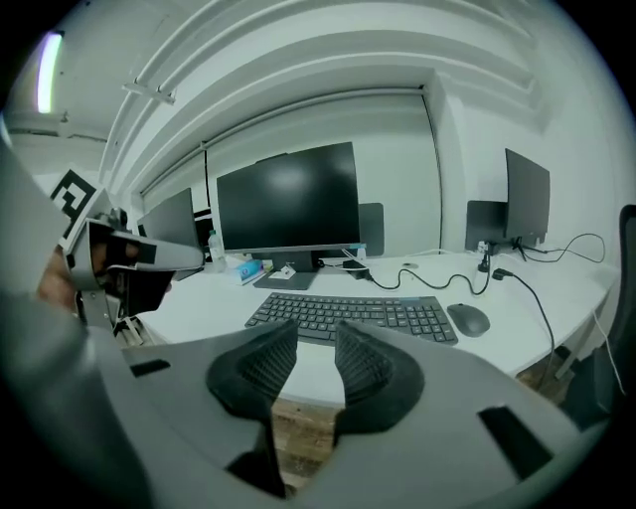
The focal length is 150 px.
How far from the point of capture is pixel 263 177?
46.9cm

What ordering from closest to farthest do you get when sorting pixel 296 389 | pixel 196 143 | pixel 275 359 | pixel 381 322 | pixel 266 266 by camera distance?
pixel 275 359, pixel 296 389, pixel 381 322, pixel 266 266, pixel 196 143

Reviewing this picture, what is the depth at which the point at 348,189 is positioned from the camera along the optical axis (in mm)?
415

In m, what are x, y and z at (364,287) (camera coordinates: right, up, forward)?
(0.140, -0.116, 0.435)

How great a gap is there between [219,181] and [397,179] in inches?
36.53

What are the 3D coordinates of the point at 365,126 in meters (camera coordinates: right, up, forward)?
(0.290, 0.750, 0.751)

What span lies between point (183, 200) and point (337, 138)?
0.916m

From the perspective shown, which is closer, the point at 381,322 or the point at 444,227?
the point at 381,322

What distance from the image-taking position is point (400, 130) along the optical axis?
2.315 ft

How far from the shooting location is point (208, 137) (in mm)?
936

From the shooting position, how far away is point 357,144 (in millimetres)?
793

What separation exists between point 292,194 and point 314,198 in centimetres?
7.3

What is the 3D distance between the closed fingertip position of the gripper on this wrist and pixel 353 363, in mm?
44

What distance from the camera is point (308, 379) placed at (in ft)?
0.596

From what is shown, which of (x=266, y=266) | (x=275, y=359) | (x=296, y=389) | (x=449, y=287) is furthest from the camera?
(x=266, y=266)

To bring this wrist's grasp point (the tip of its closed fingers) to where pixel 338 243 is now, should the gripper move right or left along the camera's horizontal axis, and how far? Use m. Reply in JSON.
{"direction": "right", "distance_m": 0.069}

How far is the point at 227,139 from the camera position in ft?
3.161

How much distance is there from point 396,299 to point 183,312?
23.44 inches

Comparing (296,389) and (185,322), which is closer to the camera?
(296,389)

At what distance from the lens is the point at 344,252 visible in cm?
67.3

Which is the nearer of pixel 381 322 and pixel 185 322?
pixel 381 322

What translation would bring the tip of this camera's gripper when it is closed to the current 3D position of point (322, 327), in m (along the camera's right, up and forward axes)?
(0.016, -0.098, 0.163)

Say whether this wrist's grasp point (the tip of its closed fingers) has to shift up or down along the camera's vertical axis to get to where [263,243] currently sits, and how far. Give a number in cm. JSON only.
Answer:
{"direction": "up", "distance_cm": 7.5}

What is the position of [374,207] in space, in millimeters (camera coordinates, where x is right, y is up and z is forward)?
(238, 177, 603)

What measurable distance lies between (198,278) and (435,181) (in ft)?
4.670

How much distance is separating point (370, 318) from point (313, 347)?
123 mm

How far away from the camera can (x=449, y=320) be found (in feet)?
0.781
